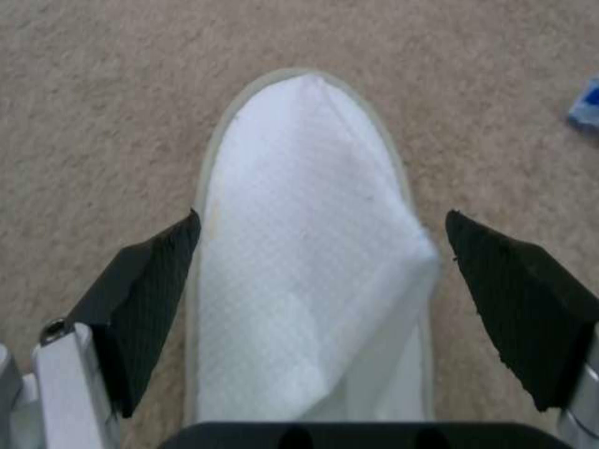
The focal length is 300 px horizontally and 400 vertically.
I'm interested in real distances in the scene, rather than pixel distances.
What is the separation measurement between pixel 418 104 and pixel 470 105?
0.107 feet

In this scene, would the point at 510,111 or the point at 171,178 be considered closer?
the point at 171,178

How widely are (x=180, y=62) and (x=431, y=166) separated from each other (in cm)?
16.1

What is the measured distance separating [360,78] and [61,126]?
176 millimetres

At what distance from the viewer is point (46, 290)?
12.7 centimetres

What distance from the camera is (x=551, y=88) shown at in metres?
0.20

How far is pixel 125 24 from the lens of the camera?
20.7cm

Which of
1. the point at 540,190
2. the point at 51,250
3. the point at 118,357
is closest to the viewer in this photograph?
the point at 118,357

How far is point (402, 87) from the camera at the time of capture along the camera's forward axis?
0.630 feet

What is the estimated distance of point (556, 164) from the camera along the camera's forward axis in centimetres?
17.0

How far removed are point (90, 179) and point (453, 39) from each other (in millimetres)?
238

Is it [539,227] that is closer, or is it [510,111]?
[539,227]

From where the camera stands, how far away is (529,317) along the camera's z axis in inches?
3.26

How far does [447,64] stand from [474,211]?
0.09 metres

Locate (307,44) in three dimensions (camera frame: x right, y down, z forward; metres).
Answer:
(0.005, -0.091, 0.206)

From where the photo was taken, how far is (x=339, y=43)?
0.680 ft

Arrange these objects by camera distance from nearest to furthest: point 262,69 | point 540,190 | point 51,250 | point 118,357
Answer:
point 118,357, point 51,250, point 540,190, point 262,69

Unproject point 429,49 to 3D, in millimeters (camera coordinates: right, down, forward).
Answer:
(89, -90, 209)

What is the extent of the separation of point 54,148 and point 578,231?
0.27m

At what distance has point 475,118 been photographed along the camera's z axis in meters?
0.18

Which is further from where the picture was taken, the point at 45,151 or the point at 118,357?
the point at 45,151

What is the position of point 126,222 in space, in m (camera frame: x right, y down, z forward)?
(-0.083, 0.000, 0.142)

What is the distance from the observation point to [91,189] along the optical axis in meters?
0.15
